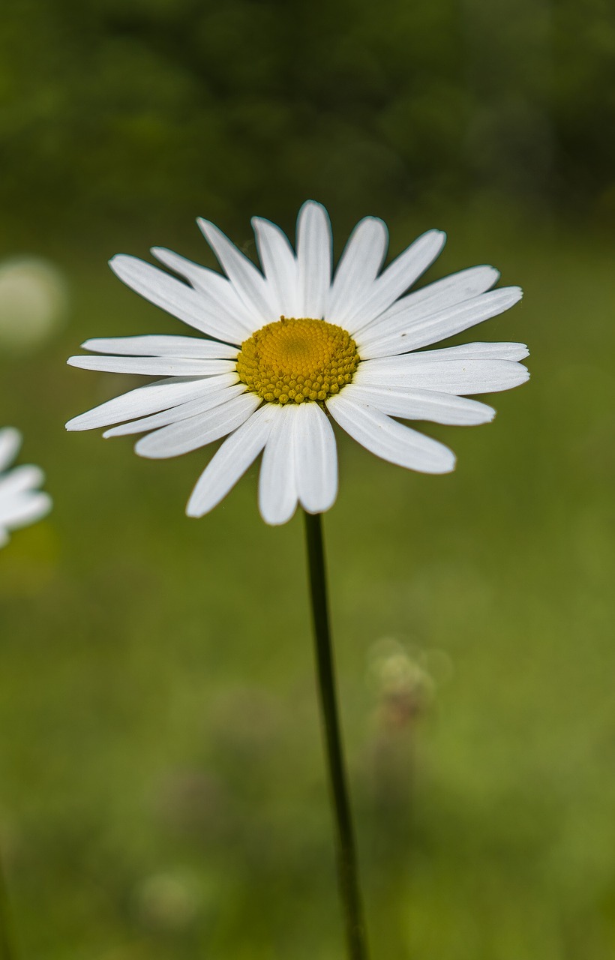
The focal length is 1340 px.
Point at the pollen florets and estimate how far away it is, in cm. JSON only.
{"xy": [298, 360], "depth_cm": 14.6}
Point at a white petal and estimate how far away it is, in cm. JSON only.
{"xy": [442, 374], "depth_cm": 14.0}
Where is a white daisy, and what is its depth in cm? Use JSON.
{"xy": [304, 359], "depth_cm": 14.7}
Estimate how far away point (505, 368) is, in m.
0.137
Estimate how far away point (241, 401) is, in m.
0.146
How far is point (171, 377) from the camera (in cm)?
15.2
